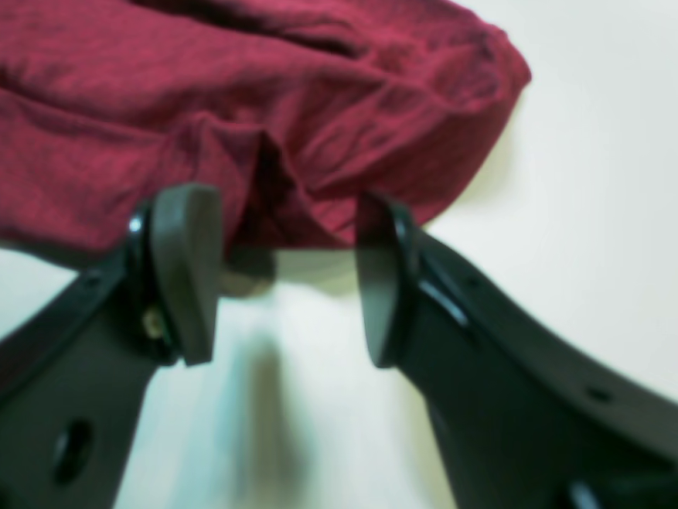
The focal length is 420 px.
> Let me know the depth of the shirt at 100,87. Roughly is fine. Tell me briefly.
Approximately 14 centimetres.
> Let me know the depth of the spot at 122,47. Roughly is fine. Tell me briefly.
Approximately 15 centimetres.
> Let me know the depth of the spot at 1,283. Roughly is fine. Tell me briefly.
Approximately 13 centimetres.
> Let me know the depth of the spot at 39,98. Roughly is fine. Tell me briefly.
Approximately 14 centimetres.
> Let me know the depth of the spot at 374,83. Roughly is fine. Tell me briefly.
Approximately 14 centimetres.
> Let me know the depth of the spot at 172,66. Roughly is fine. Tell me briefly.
Approximately 14 centimetres.
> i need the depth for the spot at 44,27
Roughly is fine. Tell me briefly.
About 15 centimetres.
